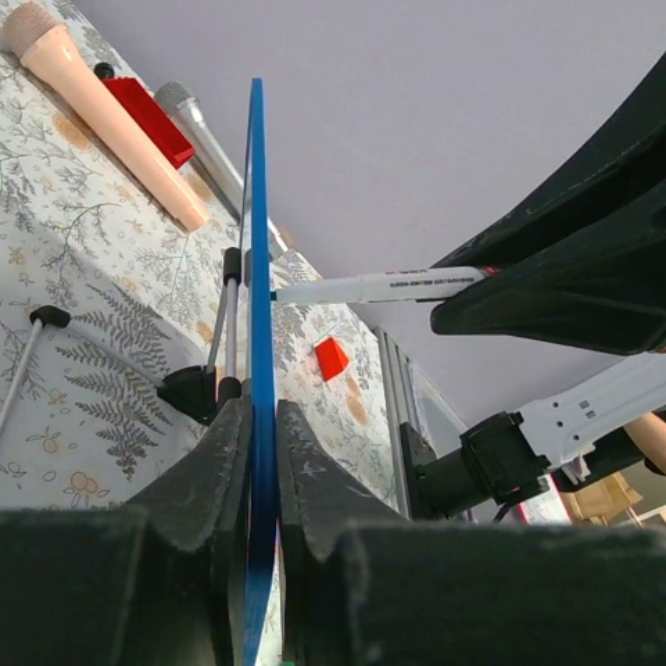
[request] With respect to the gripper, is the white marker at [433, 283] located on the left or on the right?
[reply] Right, as far as I can tell.
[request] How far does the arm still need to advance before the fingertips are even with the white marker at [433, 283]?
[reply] I'd say 66 millimetres.
